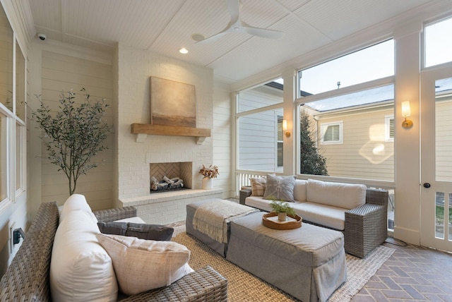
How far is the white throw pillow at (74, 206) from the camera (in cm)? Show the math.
Edges: (59, 219), (96, 219)
Physical span ≈ 34.0 cm
Apparent span = 96 − 59 = 37 px
Focal length ≈ 220 px
Distance from the camera = focal length × physical span ÷ apparent span = 220 × 34.0 ÷ 37 = 202.2 cm
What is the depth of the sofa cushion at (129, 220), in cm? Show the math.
Edges: (113, 221), (145, 222)
Physical span ≈ 38.6 cm
Apparent span = √((145 − 113)² + (222 − 221)²) = 32 px
Distance from the camera = focal length × physical span ÷ apparent span = 220 × 38.6 ÷ 32 = 265.4 cm
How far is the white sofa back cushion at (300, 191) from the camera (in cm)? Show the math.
Edges: (300, 179), (300, 201)
Physical span ≈ 39.9 cm
Apparent span = 201 − 179 = 22 px
Distance from the camera = focal length × physical span ÷ apparent span = 220 × 39.9 ÷ 22 = 399.0 cm
